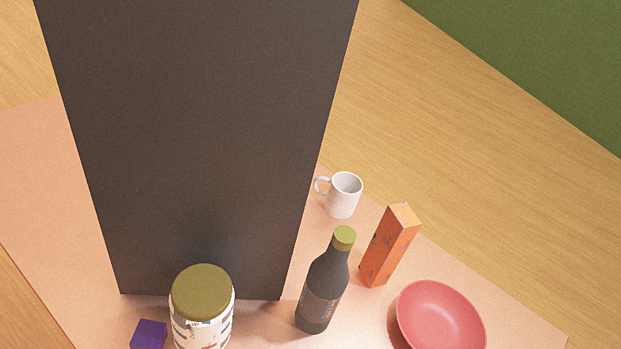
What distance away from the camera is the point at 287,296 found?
26.59 inches

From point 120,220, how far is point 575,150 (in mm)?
2688

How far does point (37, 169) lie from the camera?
770 millimetres

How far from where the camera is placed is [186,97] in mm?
375

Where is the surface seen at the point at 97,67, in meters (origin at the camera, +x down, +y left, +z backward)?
(-0.098, 0.195, -0.347)

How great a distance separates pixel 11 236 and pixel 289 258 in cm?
49.3

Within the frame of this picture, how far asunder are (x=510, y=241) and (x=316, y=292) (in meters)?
1.49

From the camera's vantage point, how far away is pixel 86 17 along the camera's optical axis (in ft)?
1.03

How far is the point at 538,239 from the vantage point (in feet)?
5.88

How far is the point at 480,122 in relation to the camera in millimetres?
2456

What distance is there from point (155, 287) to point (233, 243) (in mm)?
175

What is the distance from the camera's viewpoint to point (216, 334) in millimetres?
528

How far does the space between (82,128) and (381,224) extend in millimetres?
458

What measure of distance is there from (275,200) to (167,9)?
25.2 centimetres

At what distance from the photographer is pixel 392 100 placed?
2.46 m

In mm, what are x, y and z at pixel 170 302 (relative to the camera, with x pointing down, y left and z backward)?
(170, 185, -508)

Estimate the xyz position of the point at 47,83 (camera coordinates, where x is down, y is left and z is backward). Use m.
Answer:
(-0.469, 1.361, -1.951)

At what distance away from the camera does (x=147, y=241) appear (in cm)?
53.0
